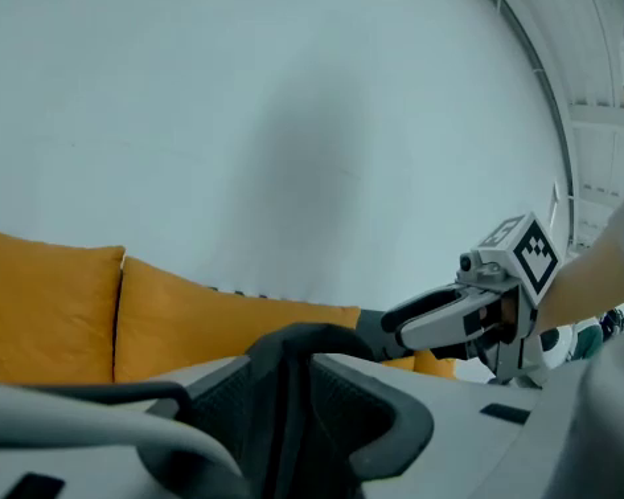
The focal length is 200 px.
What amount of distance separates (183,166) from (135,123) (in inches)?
5.96

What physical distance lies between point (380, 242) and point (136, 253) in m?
0.64

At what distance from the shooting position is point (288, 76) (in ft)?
1.26

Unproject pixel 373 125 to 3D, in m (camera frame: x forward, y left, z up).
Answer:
(0.490, -0.172, 0.330)

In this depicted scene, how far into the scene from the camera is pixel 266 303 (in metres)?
0.37

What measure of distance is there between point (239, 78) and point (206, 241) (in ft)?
1.25

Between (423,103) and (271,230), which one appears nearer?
(271,230)

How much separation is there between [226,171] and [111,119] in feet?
0.98

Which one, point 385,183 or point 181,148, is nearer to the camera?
point 181,148

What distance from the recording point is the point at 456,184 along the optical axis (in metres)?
0.66

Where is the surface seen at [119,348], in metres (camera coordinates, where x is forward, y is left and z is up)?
(0.237, 0.345, -0.182)

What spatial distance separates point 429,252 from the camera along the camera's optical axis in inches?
26.14

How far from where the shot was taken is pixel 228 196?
407 millimetres

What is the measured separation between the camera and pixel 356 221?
533 millimetres

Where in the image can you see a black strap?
(290, 453)

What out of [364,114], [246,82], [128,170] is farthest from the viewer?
[364,114]

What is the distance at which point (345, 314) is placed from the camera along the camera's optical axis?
0.46m

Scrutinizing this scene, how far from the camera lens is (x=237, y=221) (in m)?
0.43
